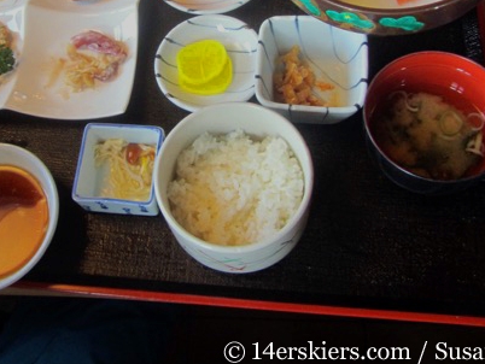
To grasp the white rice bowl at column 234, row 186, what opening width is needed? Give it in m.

0.117

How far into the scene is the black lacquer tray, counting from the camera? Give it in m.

0.606

